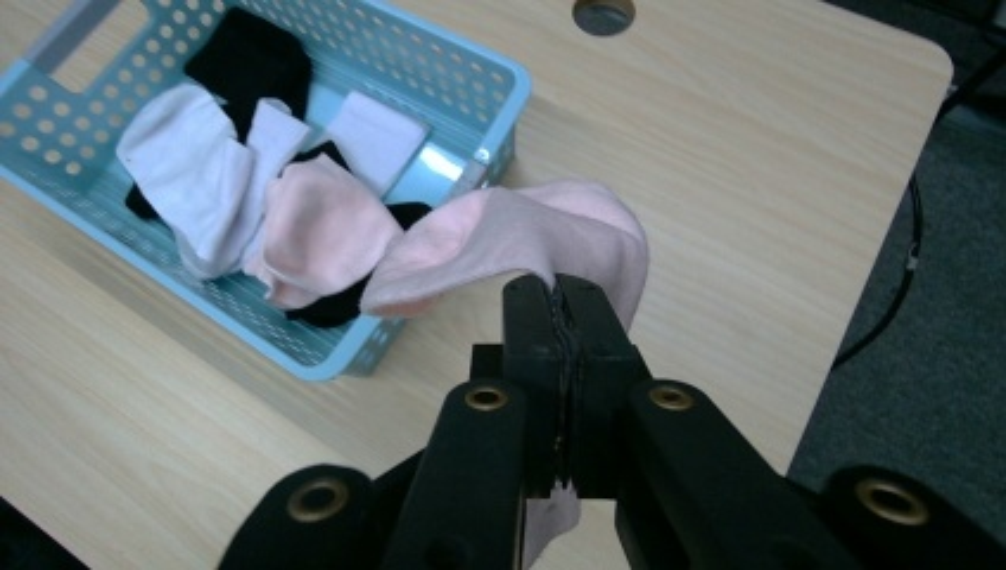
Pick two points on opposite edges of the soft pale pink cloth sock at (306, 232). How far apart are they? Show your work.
Actual size ≈ 7.9 cm
Opposite edges: (266, 192), (355, 281)
Size in pixels = √((355 - 266)² + (281 - 192)²) = 126 px
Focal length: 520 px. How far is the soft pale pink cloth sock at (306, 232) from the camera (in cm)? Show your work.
Depth = focal length × actual size / size in pixels = 520 × 7.9 / 126 = 32.6 cm
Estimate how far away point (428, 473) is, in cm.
5.7
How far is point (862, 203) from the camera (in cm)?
34.9
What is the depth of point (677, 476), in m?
0.057
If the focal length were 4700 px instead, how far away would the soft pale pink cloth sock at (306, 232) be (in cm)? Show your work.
Depth = focal length × actual size / size in pixels = 4700 × 7.9 / 126 = 294.7 cm
